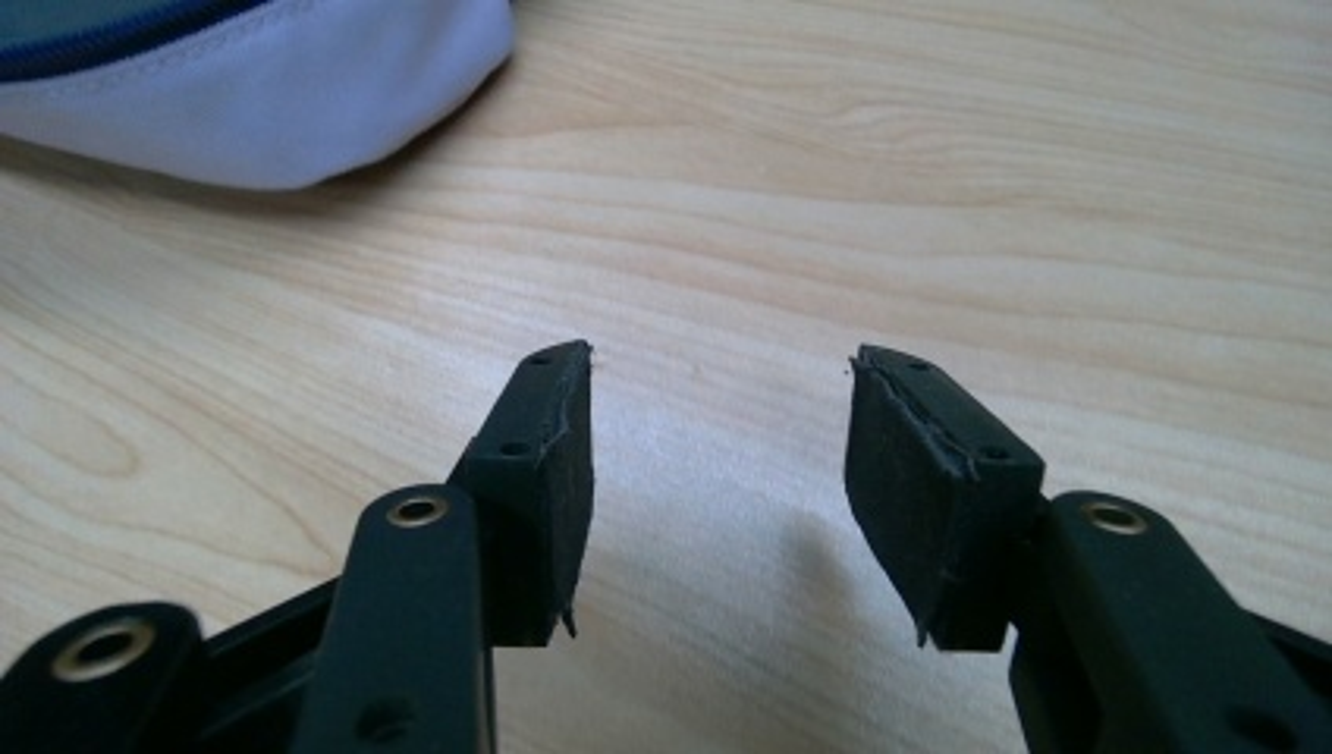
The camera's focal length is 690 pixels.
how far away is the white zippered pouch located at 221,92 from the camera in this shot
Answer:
Looking through the camera, the white zippered pouch located at 221,92 is about 13.0 cm away.
